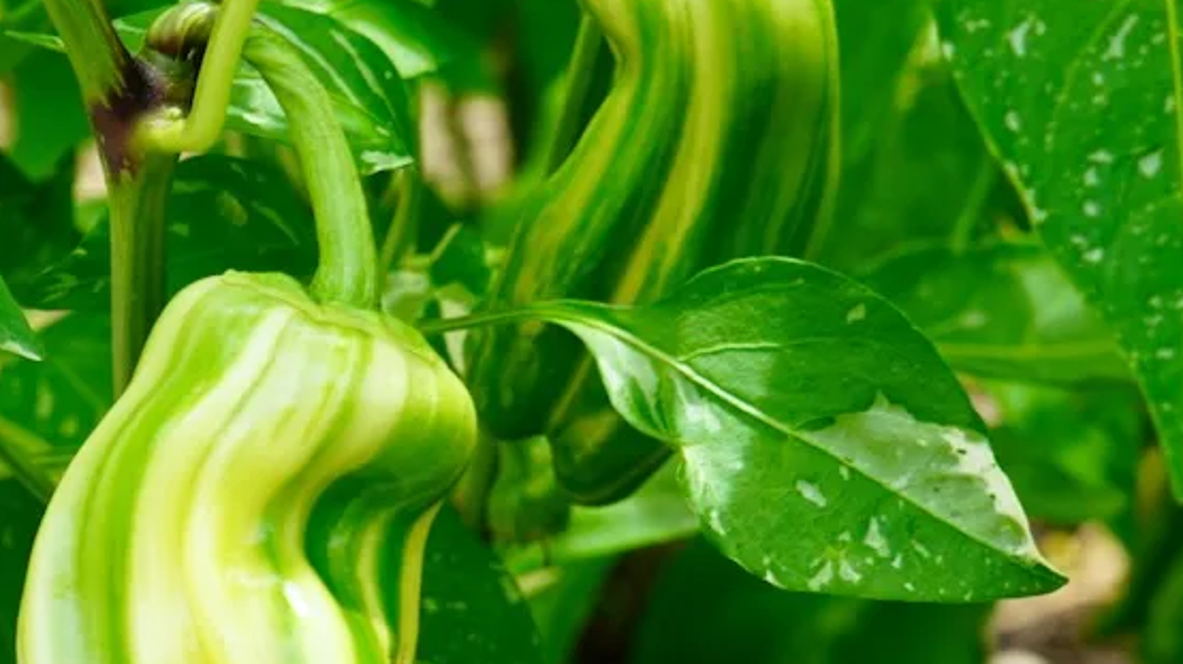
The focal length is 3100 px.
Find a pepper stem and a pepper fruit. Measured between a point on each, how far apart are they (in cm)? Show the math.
Pepper stem: pixel (323, 176), depth: about 26.4 cm
Pepper fruit: pixel (238, 613), depth: about 26.0 cm
Offset in the image plane: about 3.8 cm
Depth offset = 26.4 - 26.0 = 0.4 cm
Total distance = sqrt(offset in the image plane^2 + depth offset^2) = sqrt(3.8^2 + 0.4^2) = 3.8 cm
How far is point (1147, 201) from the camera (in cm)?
23.2
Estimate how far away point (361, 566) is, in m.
0.269
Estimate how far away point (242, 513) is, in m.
0.261
